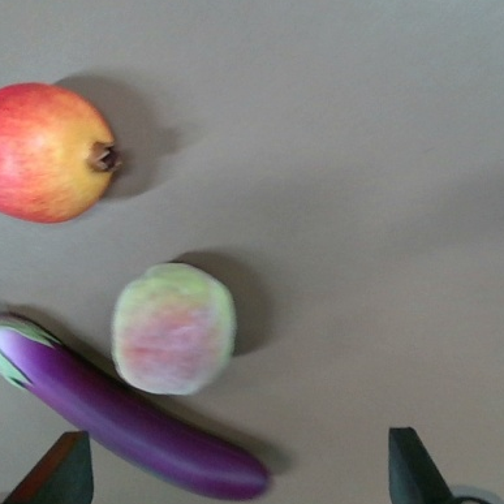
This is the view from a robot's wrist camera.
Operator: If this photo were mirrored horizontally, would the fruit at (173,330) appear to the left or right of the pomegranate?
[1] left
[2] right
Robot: 1
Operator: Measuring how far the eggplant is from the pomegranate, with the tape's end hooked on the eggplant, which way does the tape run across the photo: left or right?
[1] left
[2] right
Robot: 1
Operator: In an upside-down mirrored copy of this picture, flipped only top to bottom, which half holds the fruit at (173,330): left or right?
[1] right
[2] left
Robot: 2
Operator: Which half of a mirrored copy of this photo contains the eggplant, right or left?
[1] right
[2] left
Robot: 1
